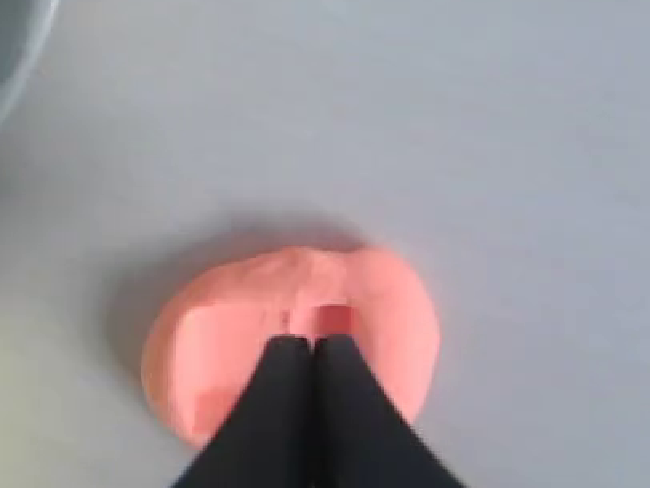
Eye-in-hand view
What's the camera's distance to the clay at pixel 380,320? Answer in m. -> 0.164
What's the straight distance from the clay at pixel 380,320 over to the surface at 170,472? Answer in m. -> 0.064
How far does the camera sit from the surface at 458,116? Answer in m. -> 0.168
please estimate depth for the surface at 324,252
Answer in m. -> 0.168
Please tell me the depth of the surface at 618,269 as seen from the camera. Answer in m. -> 0.172
